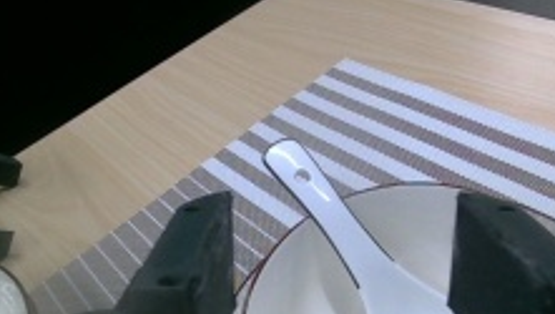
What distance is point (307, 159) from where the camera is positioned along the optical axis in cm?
22.4

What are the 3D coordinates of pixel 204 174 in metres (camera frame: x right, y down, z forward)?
(-0.050, 0.013, 0.380)

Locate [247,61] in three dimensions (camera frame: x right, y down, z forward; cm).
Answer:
(-2.6, -8.2, 48.3)

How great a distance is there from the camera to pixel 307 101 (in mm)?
413

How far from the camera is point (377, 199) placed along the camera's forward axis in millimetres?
222

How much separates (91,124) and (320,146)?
0.705 feet

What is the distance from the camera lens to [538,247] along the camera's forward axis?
0.257 ft

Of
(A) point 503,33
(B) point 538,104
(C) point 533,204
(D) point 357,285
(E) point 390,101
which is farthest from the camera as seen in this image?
(A) point 503,33

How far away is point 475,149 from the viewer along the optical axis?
32.9 cm

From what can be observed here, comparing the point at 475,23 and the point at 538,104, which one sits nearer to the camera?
the point at 538,104

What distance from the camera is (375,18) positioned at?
48.3cm

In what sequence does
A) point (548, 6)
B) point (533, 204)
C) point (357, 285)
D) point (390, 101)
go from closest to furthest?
point (357, 285) → point (533, 204) → point (390, 101) → point (548, 6)

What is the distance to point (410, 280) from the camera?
210mm

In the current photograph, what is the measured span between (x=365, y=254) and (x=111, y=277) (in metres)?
0.182

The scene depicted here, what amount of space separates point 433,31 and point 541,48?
8.6 cm

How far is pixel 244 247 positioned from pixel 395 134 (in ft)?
0.410

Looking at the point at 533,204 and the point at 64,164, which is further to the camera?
the point at 64,164

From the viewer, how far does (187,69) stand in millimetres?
504

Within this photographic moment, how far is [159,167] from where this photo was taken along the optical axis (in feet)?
1.317

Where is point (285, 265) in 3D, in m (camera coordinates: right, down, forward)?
(0.003, 0.043, 0.213)

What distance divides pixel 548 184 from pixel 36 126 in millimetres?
1121

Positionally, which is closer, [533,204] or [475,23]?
[533,204]

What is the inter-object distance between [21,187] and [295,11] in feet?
0.951
